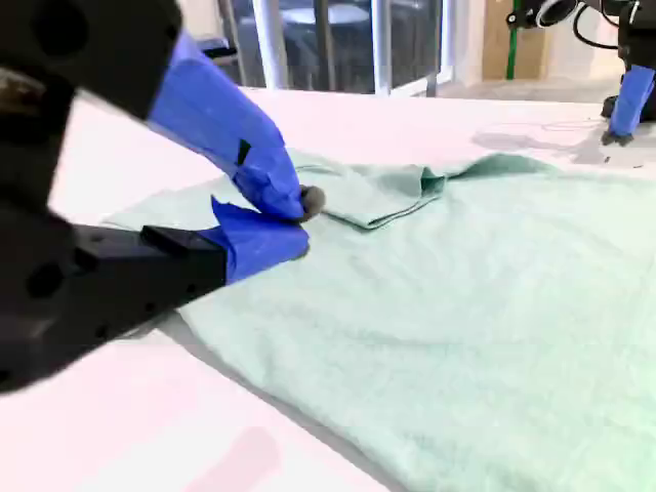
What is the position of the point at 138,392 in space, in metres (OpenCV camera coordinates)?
(-0.074, 0.060, 0.158)

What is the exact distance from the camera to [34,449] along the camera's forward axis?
0.14m

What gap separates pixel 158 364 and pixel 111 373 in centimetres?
1.6

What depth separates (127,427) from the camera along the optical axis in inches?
5.69

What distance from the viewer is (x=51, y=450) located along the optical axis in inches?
5.47

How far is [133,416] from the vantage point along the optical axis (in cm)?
14.8

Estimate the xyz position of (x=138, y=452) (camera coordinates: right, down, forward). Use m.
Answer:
(-0.064, 0.072, 0.136)

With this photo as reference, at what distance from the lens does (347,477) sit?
12.6 centimetres

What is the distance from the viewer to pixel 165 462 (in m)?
0.13

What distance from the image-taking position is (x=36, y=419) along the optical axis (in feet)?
0.49

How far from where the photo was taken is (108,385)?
162mm

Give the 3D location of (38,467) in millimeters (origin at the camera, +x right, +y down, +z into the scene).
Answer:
(-92, 75, 134)

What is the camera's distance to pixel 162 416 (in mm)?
148
